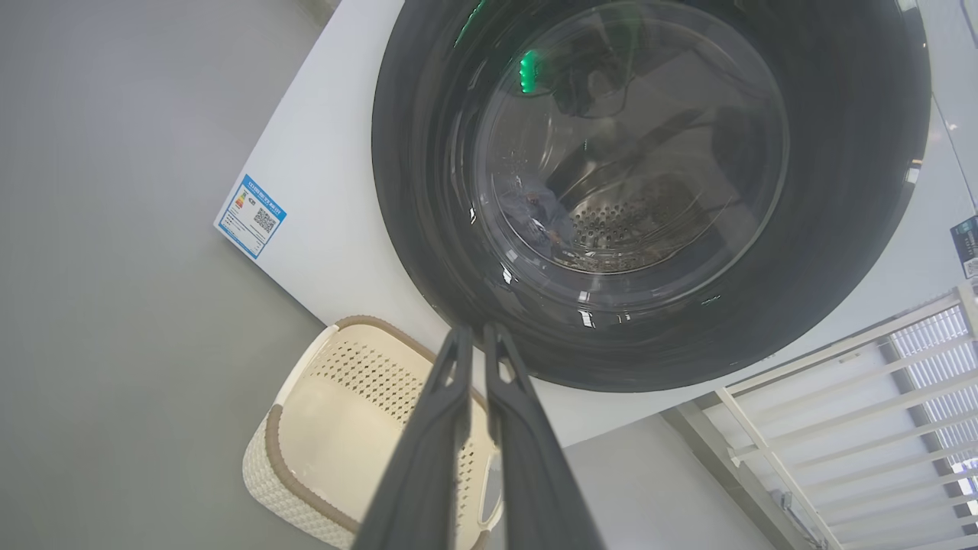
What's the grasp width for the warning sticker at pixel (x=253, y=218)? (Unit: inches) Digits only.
3
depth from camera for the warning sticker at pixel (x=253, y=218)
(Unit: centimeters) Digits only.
48
